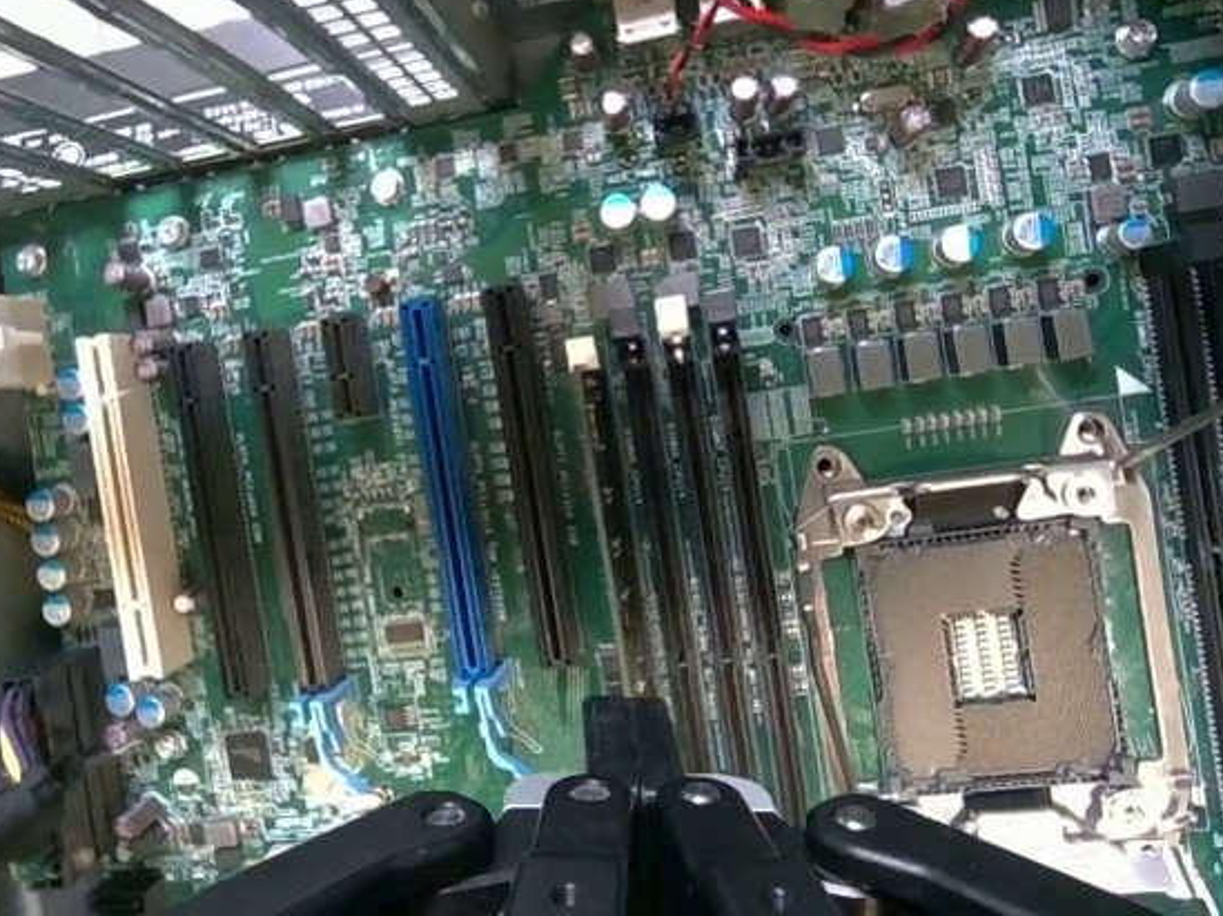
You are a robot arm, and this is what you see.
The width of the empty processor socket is 4.9 centimetres.
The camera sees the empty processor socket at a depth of 19.7 centimetres.
